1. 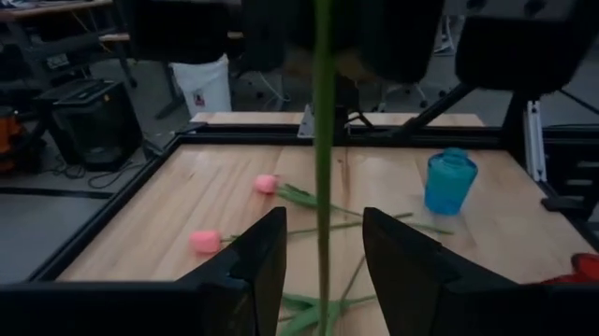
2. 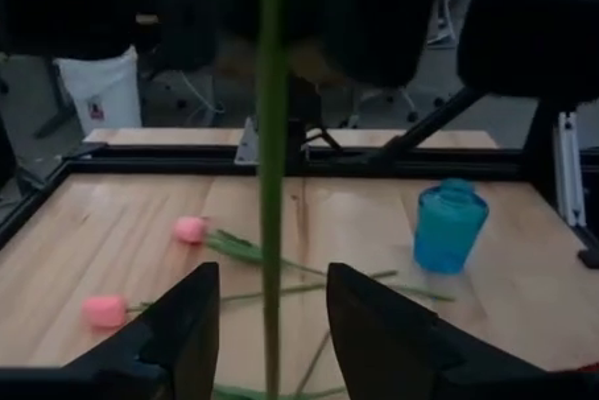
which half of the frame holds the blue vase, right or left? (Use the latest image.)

Right

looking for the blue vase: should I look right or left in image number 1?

Right

